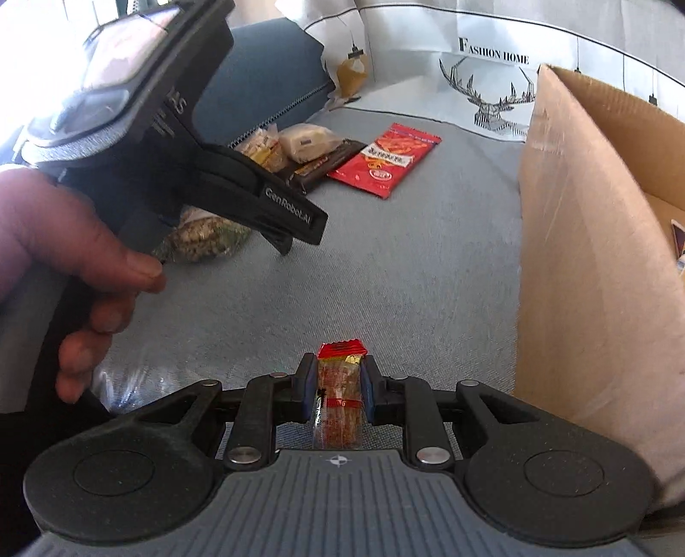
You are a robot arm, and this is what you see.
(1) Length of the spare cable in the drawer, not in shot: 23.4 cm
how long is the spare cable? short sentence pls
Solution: The spare cable is 23.4 cm long.
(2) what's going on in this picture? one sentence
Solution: A two-jawed black gripper has a small wrapped snack between its jaws over a grey surface, while a hand holds another device nearby and more snacks lie further back.
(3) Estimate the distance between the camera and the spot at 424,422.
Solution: 0.070 m
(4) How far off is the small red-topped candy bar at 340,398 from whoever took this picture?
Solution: 0.122 m
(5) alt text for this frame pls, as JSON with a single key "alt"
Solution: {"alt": "Wrist-camera view of a black gripper around a small red-topped snack, with a hand holding a device on the left and a cardboard box on the right"}
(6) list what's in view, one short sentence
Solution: A black gripper, a hand holding a dark device, several packaged snacks, a cardboard box and a grey surface.
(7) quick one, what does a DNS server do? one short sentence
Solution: It translates domain names into IP addresses.
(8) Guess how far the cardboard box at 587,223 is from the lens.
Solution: 0.100 m
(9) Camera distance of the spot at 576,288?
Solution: 0.105 m
